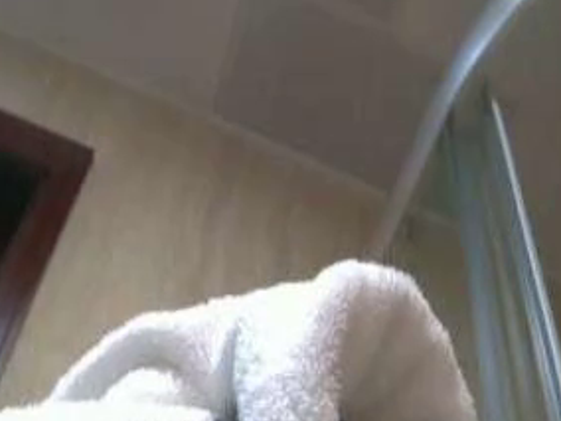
Prompt: What depth does the camera see point (x=26, y=212) at?
Response: about 1.10 meters

Prompt: What's the length of the vector from point (x=26, y=212) to point (x=544, y=220)?
Response: about 1.08 meters

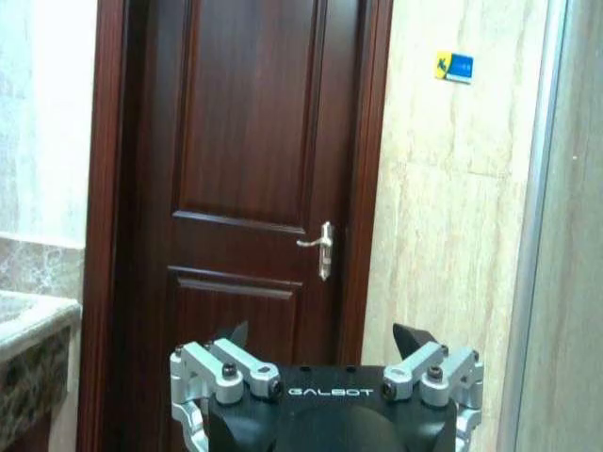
Prompt: What depth does the camera see point (x=311, y=357) at?
Response: about 1.03 meters

Prompt: What's the length of the vector from point (x=490, y=222) to point (x=311, y=357)?
Response: about 0.67 meters

